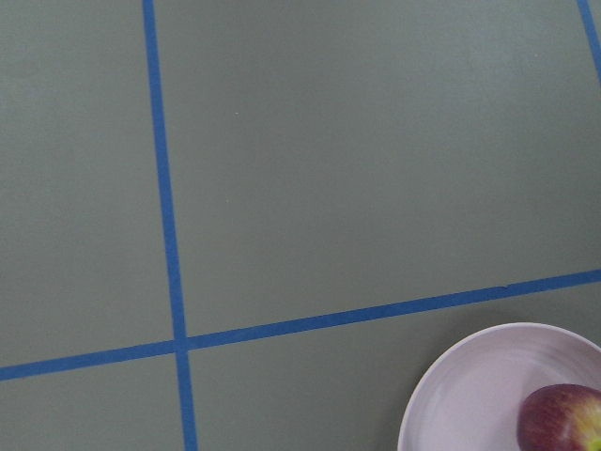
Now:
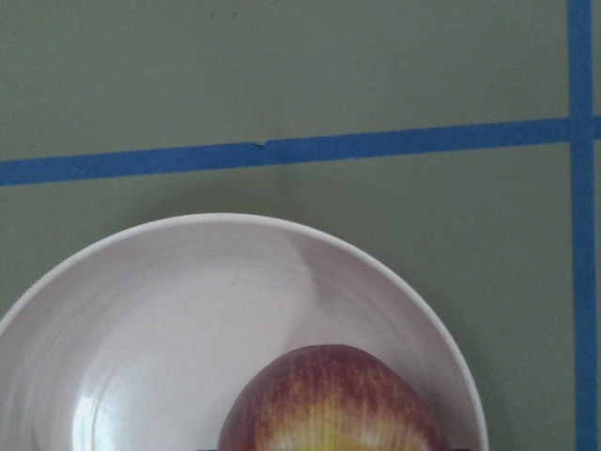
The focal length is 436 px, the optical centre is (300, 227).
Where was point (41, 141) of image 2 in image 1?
[400, 292]
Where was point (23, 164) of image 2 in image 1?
[391, 304]
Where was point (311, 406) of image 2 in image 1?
[579, 407]
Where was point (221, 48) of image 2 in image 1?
[481, 243]
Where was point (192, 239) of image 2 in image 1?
[494, 336]
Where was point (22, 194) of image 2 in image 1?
[391, 319]
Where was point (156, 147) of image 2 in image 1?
[455, 292]
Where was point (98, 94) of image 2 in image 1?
[425, 268]
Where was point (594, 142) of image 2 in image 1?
out of view
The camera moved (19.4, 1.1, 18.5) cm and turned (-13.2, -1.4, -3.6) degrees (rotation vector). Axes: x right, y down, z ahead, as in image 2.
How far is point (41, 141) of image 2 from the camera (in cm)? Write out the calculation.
Match in image 1: (400, 292)
Lens distortion: small
Without the rotation = (400, 292) rotated by (13.2, 1.4, 3.6) degrees = (409, 198)
Disparity in x = 409 - 41 = 368 px
Pixels from centre = 409 - 300 = 109 px
Depth = (focal length · move right - pixels from centre · move ahead) / disparity = (436 · 19.4 - 109 · 18.5) / 368 = (8458.4 - 2016.5) / 368 = 6441.9 / 368 = 17.5 cm
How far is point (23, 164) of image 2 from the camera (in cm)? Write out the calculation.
Match in image 1: (391, 304)
Lens distortion: small
Without the rotation = (391, 304) rotated by (13.2, 1.4, 3.6) degrees = (399, 209)
Disparity in x = 399 - 23 = 376 px
Pixels from centre = 399 - 300 = 99 px
Depth = (focal length · move right - pixels from centre · move ahead) / disparity = (436 · 19.4 - 99 · 18.5) / 376 = (8458.4 - 1831.5) / 376 = 6626.9 / 376 = 17.6 cm
